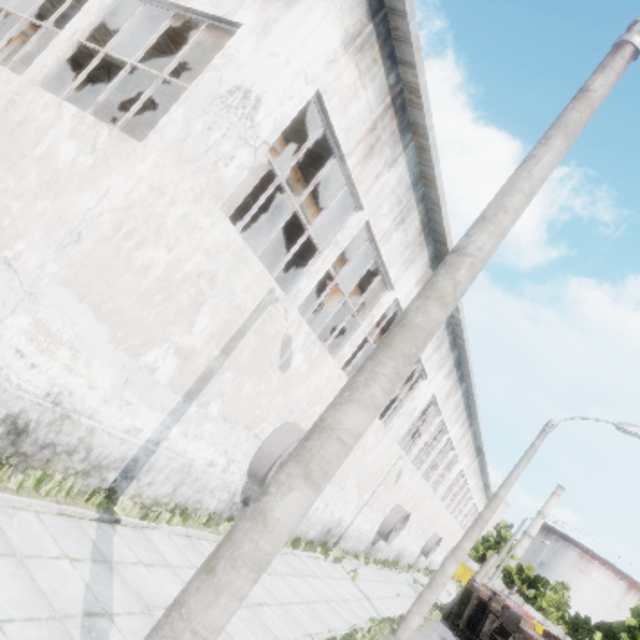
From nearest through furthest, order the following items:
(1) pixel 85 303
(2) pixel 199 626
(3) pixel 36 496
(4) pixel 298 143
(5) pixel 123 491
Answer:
(2) pixel 199 626, (1) pixel 85 303, (3) pixel 36 496, (5) pixel 123 491, (4) pixel 298 143

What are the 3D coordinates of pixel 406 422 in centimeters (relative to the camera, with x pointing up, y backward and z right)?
(-416, -2457, 340)

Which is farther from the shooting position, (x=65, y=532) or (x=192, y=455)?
(x=192, y=455)

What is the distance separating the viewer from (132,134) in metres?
28.4

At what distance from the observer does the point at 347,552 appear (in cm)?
2838

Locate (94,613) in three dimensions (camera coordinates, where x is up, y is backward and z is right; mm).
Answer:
(-3721, -7144, -2878)

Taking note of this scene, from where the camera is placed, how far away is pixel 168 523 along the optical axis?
12020 mm

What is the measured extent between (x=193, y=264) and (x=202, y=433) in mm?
4545

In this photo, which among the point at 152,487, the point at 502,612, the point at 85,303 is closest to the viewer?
the point at 85,303

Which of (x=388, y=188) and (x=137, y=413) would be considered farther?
(x=388, y=188)

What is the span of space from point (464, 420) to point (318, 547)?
1318cm

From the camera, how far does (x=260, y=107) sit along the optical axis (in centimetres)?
871

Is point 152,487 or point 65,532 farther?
point 152,487

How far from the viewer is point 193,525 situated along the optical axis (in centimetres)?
1380

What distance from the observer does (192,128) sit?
8.62 meters

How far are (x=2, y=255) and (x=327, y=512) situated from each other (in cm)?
1699

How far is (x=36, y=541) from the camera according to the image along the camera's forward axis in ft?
24.8

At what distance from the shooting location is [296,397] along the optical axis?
15094 millimetres

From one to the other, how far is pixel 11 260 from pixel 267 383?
654 cm

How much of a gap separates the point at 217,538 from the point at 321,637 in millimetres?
3148

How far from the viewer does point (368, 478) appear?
24.5m

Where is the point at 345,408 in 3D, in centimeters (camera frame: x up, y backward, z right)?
(-80, -542, 20)

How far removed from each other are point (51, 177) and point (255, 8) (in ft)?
14.5
